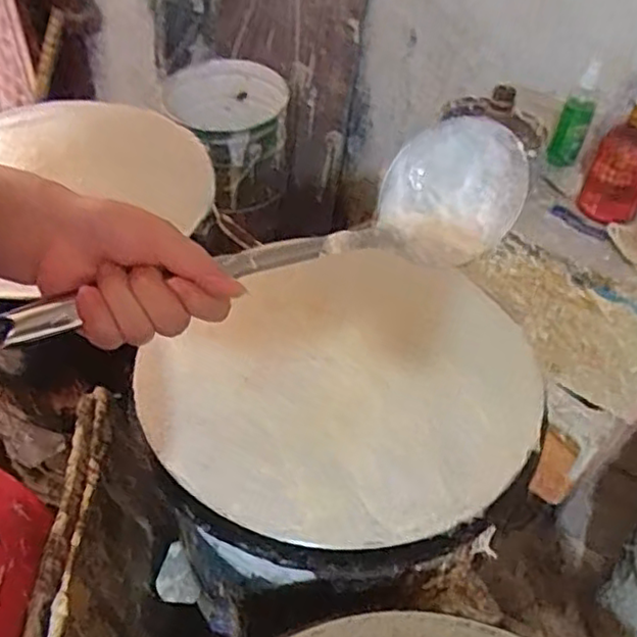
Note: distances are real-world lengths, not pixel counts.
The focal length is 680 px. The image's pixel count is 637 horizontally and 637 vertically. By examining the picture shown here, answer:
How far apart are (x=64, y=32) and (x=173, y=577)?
5.424ft

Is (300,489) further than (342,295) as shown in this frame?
No

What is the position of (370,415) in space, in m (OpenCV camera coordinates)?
(0.046, 0.089, 0.612)

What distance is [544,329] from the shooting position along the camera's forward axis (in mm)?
890

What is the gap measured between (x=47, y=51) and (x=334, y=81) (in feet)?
2.686

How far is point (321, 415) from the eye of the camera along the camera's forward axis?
0.603 meters

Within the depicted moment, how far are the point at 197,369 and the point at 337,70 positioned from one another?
1304 millimetres

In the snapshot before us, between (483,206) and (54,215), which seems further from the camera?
(483,206)

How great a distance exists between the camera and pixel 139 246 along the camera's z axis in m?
0.370

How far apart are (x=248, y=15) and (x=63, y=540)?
5.105 ft

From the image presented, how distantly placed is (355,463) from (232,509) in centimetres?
11.3

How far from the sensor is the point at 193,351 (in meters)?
0.654

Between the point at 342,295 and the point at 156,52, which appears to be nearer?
the point at 342,295

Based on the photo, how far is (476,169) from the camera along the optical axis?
0.451 m

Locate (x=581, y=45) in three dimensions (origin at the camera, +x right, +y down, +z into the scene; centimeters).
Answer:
(47.8, -49.3, 133.9)

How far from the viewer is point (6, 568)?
481 millimetres

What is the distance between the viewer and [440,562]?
596mm

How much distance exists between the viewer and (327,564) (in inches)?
21.01

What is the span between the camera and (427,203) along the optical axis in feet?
1.565

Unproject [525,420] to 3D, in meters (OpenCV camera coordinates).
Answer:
(0.185, 0.093, 0.616)

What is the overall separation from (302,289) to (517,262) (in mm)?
318

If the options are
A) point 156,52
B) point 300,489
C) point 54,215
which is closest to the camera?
point 54,215

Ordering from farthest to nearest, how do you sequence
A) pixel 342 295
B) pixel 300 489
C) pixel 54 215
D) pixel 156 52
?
1. pixel 156 52
2. pixel 342 295
3. pixel 300 489
4. pixel 54 215
